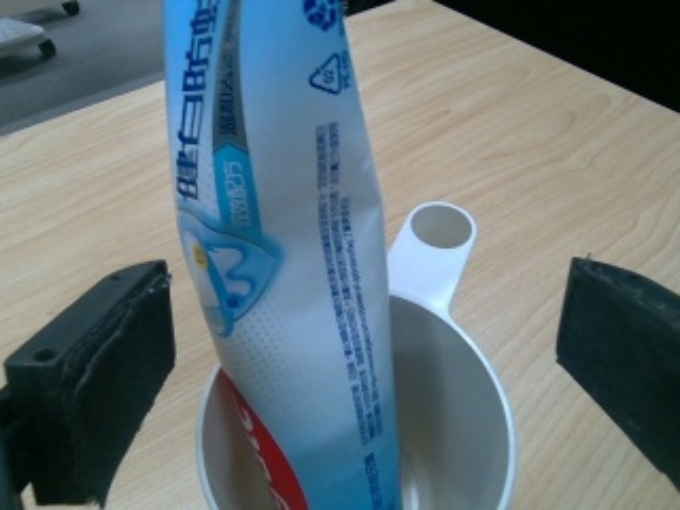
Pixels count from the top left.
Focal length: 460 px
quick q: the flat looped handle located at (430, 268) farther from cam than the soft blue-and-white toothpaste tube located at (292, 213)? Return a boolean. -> True
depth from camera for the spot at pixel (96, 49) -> That's 173.6 cm.
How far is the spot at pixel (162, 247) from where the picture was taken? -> 27.4 cm from the camera.
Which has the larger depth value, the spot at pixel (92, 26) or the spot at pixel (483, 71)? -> I think the spot at pixel (92, 26).
